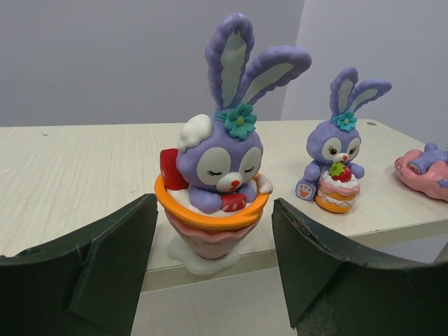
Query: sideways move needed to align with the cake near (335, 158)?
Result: right by 78 millimetres
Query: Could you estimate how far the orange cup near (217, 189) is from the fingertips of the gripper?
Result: 37 millimetres
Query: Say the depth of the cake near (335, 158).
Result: 179 millimetres
